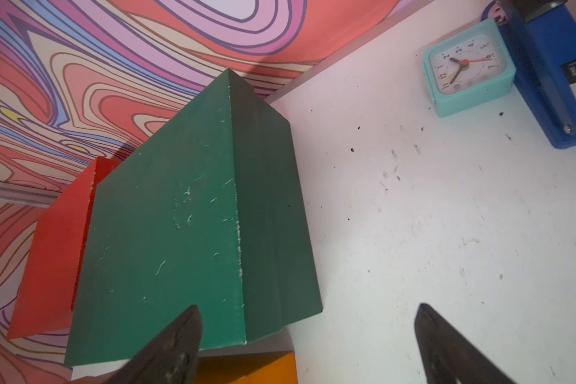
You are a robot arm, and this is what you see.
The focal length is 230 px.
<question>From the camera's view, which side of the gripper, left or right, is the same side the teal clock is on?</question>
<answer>right</answer>
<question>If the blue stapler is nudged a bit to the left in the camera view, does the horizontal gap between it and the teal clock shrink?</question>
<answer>yes</answer>
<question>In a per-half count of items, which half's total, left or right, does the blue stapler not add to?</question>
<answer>left</answer>
